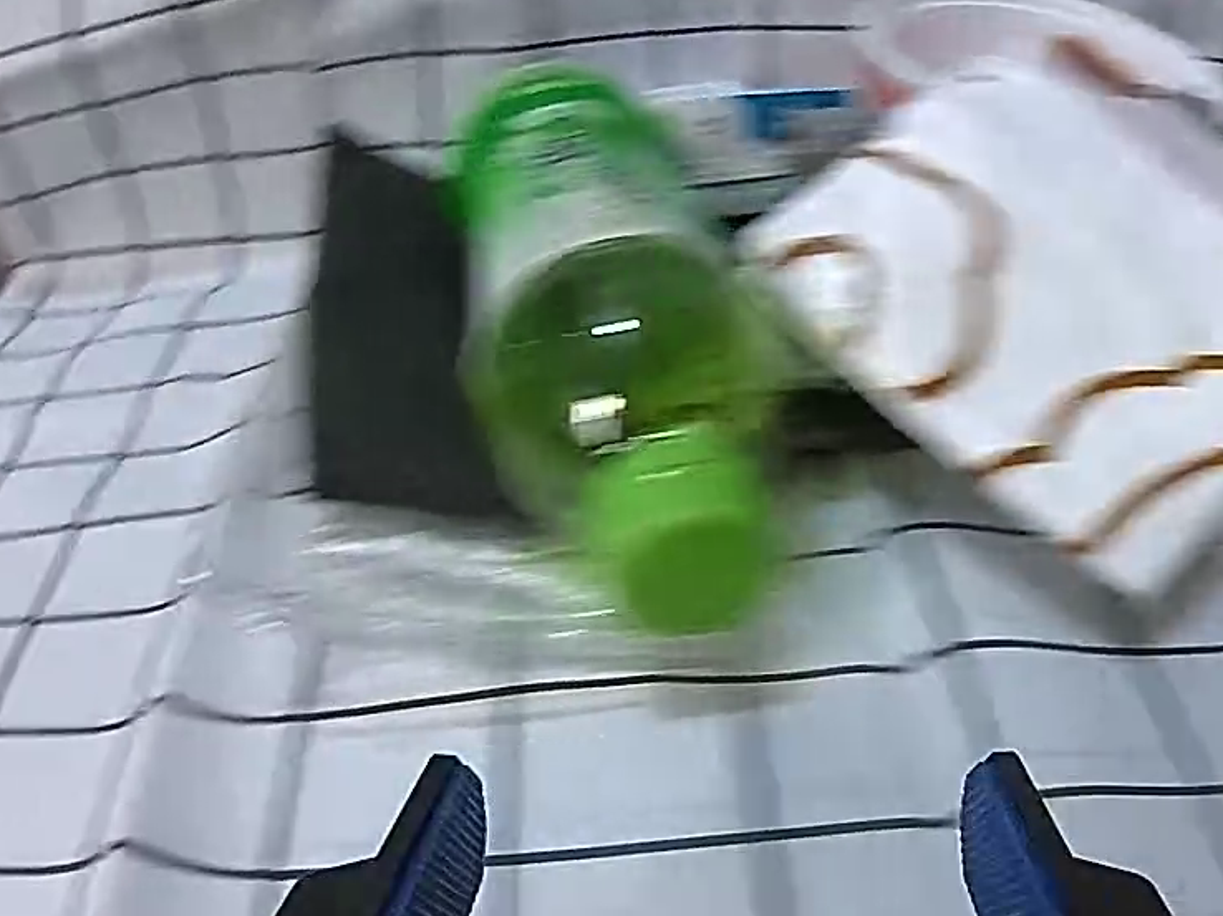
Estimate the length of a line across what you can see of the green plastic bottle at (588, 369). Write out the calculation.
Physical size: about 6.2 cm
Edges: (479, 431), (744, 283)
Size in pixels = sqrt((744 - 479)^2 + (431 - 283)^2) = 304 px
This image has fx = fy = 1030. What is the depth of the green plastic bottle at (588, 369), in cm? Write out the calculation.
Depth = focal length * physical size / size in pixels = 1030 * 6.2 / 304 = 21.0 cm
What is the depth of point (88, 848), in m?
0.18
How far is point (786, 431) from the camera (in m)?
0.24
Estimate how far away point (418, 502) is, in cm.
22.3
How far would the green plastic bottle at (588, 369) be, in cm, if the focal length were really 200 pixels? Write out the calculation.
Depth = focal length * physical size / size in pixels = 200 * 6.2 / 304 = 4.1 cm
